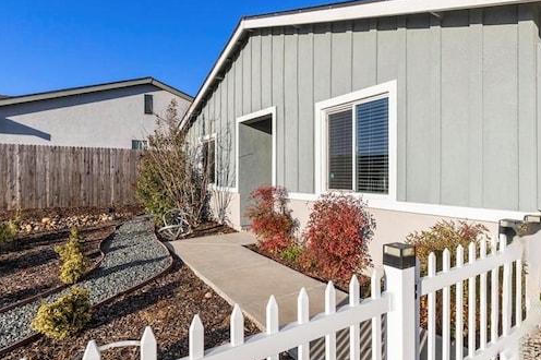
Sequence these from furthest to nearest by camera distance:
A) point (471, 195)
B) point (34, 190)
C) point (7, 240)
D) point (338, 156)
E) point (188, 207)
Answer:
point (34, 190) > point (188, 207) > point (7, 240) > point (338, 156) > point (471, 195)

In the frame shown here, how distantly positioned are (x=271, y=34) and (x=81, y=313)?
6.73 m

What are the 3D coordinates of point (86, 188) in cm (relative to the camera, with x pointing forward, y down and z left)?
(1314, 30, 679)

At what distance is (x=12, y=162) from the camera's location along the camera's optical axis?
12.2 meters

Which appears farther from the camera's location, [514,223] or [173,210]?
[173,210]

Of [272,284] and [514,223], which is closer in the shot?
[514,223]

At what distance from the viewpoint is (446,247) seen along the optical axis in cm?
356

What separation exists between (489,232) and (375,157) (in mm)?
1935

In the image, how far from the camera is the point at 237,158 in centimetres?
972

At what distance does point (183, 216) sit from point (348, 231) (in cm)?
602

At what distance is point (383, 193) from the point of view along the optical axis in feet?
16.5

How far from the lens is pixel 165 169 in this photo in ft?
32.6

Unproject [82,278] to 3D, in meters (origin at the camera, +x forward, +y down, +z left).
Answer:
(5.55, 1.54, 2.93)

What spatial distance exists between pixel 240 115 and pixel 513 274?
767 cm

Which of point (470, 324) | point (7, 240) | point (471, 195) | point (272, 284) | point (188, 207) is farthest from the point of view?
point (188, 207)

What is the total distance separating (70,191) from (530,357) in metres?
13.9

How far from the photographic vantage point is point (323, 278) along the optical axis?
5.29m

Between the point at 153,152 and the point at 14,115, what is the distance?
902 centimetres

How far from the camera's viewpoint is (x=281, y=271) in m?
5.54

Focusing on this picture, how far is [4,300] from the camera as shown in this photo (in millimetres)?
4988

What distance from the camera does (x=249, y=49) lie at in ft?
29.7

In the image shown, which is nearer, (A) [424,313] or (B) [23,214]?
(A) [424,313]

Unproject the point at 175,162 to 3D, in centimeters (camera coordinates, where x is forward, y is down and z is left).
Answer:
(994, -52, 271)
